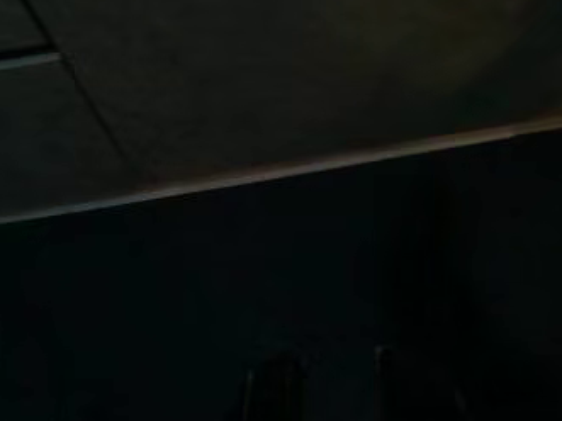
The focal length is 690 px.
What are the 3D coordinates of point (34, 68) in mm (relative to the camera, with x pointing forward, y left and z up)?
(441, 154, 89)

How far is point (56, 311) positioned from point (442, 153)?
0.43 meters

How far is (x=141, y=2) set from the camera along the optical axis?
0.39m

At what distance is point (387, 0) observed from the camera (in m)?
0.42

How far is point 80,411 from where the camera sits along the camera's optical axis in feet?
2.18

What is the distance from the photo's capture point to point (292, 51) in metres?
0.47

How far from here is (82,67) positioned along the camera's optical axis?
1.480ft

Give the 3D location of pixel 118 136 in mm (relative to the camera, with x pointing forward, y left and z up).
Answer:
(565, 131, 59)

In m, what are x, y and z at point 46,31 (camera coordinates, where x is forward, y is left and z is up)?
(0.404, 0.134, 0.103)

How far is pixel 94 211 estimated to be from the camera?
2.365ft

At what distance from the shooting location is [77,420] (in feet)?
2.17

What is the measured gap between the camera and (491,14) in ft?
1.49

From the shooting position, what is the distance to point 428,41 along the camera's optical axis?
47.7cm

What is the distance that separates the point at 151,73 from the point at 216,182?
9.71 inches
